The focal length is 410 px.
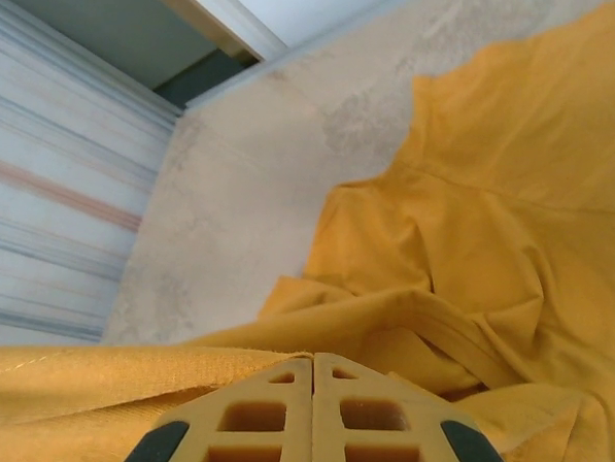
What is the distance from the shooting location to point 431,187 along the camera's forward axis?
33.7cm

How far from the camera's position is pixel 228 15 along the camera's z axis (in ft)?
2.273

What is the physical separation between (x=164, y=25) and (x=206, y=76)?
43.1 centimetres

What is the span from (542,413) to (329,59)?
47.2 centimetres

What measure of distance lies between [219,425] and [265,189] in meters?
0.477

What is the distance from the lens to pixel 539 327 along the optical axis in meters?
0.250

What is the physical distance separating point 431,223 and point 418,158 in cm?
6.5

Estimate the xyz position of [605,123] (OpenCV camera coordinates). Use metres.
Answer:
(0.203, -0.073, 0.270)

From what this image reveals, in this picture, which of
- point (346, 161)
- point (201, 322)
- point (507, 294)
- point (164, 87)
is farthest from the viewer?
point (164, 87)

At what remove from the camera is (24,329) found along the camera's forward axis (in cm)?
69.1

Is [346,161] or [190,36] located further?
[190,36]

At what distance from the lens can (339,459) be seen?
5.3 cm

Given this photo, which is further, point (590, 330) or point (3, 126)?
point (3, 126)

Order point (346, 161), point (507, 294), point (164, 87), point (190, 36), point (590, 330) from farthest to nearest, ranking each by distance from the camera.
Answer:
1. point (164, 87)
2. point (190, 36)
3. point (346, 161)
4. point (507, 294)
5. point (590, 330)

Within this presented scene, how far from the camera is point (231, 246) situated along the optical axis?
0.537m

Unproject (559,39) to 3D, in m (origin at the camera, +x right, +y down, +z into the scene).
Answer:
(0.203, -0.154, 0.320)

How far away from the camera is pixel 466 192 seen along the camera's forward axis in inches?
12.65

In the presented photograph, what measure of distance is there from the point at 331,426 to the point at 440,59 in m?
0.417

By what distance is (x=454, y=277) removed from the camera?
29.9 cm

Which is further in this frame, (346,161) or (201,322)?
(201,322)

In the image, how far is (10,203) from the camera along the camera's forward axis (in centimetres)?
68.7

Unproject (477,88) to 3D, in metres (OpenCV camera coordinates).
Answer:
(0.147, -0.123, 0.345)

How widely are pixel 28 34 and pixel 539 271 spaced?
33.56 inches
